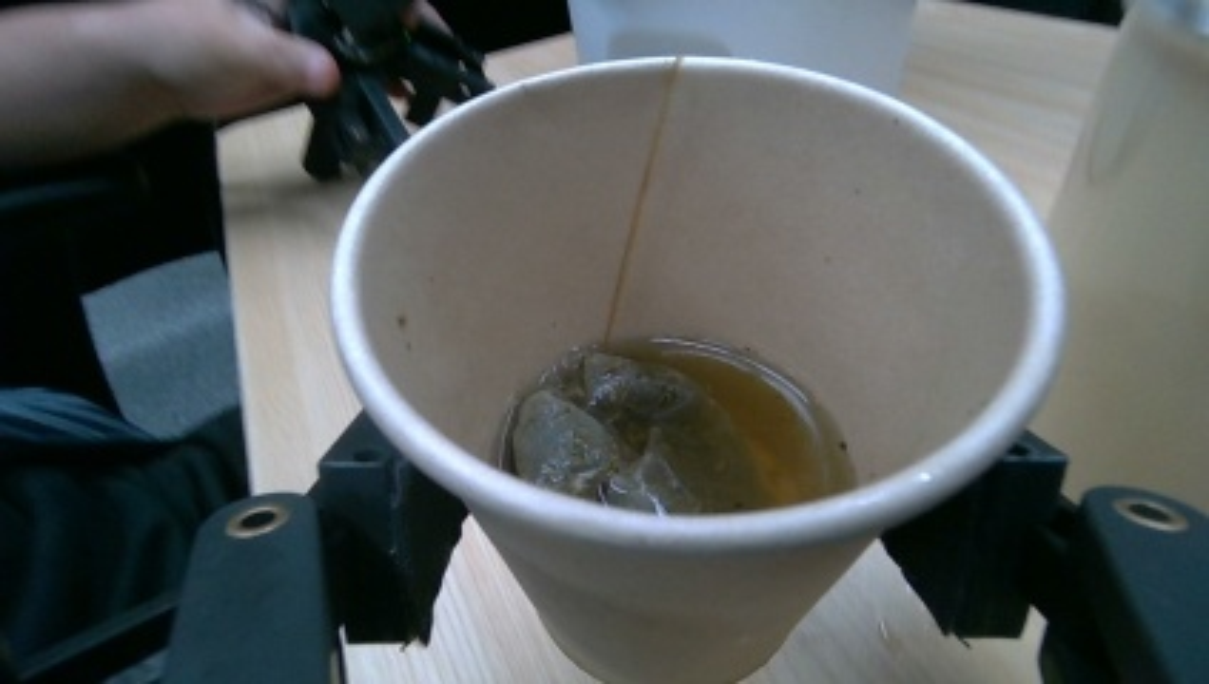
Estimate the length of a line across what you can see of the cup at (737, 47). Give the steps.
Actual span ≈ 16.8 cm
Edge pixels: (577, 47), (905, 47)
Span in pixels = 905 − 577 = 328 px
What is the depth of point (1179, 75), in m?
0.102
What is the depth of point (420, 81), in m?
0.347
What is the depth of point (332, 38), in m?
0.303
